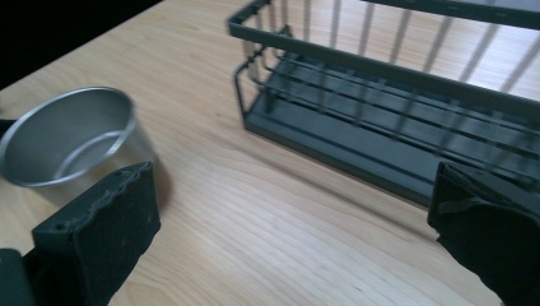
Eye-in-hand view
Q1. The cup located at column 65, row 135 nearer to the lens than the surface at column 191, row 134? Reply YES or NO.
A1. YES

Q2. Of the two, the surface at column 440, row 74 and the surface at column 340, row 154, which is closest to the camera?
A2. surface at column 340, row 154

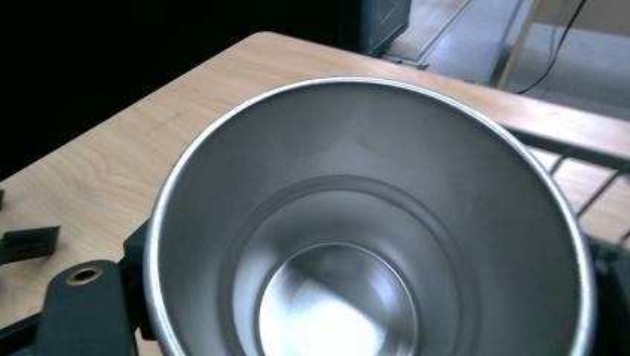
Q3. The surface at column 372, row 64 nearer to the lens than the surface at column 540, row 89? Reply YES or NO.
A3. YES

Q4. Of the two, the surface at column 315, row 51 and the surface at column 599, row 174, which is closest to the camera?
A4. surface at column 599, row 174

